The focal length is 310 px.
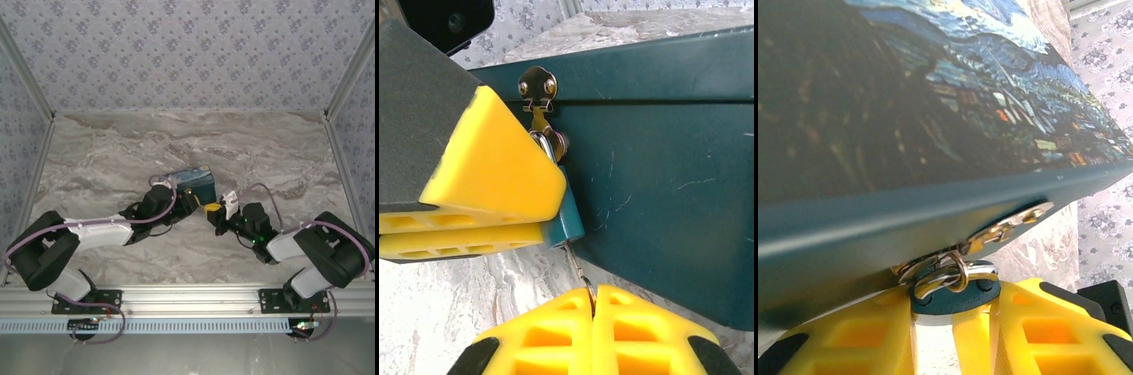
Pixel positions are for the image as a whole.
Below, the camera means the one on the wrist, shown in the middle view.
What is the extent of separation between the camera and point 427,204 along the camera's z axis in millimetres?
64

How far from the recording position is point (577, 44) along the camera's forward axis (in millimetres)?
551

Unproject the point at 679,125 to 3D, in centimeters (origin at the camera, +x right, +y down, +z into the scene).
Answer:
(3.1, -1.7, 8.1)

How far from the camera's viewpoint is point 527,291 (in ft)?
0.673

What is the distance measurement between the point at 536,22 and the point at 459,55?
8.02 inches

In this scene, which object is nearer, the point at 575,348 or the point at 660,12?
the point at 575,348

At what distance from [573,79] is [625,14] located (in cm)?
59.8

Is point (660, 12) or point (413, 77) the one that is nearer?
point (413, 77)

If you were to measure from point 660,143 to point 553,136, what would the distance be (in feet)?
0.133

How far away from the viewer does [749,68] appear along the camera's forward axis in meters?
0.065

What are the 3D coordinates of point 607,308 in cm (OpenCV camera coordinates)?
(1.1, 3.1, 7.7)

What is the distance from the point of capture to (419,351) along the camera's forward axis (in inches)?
7.91

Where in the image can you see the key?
(579,270)

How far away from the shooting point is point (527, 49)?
624 mm

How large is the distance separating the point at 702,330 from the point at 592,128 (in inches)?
2.64

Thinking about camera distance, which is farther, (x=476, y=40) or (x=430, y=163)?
(x=476, y=40)

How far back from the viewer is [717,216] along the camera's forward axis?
2.88 inches

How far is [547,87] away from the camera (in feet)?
0.350
